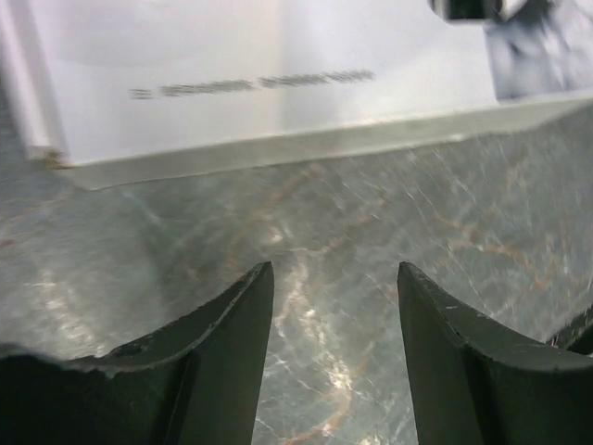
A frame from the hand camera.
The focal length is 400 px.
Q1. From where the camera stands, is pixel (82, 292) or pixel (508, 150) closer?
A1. pixel (82, 292)

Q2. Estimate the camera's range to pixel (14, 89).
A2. 12.0 centimetres

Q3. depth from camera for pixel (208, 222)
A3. 19.5 centimetres

